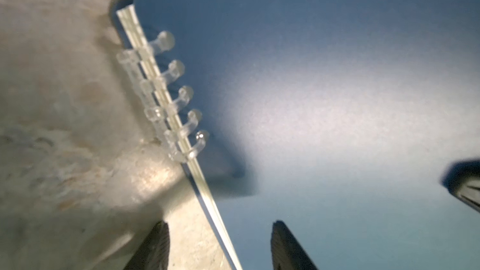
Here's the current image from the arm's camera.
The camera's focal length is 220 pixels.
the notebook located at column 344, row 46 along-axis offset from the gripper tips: 0.5in.
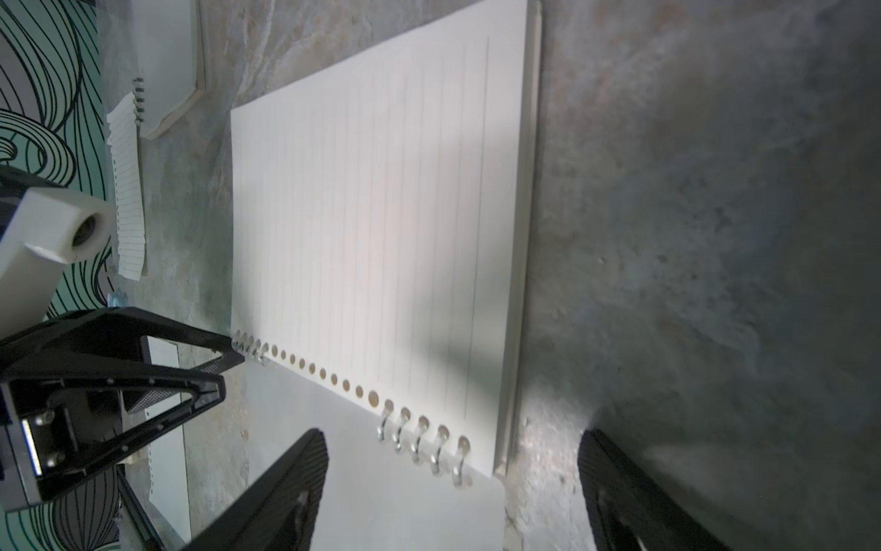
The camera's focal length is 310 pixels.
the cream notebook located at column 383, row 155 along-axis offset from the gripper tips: 3.3in.
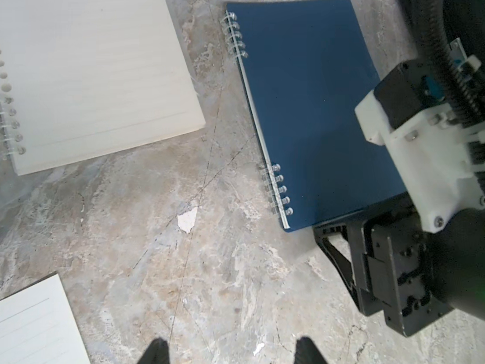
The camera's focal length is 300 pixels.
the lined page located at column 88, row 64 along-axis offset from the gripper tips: 7.9in.
